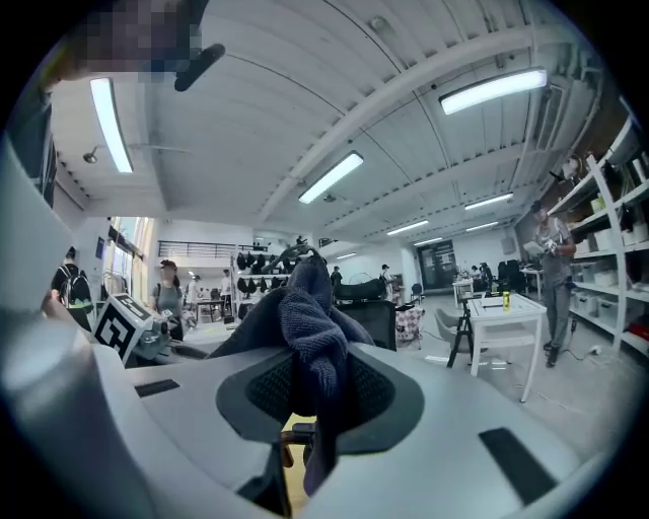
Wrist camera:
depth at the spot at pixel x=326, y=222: 410 centimetres
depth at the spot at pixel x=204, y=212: 265 centimetres
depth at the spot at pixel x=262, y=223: 342 centimetres
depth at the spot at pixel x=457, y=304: 359 centimetres
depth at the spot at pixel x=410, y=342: 233 centimetres
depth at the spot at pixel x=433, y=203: 332 centimetres
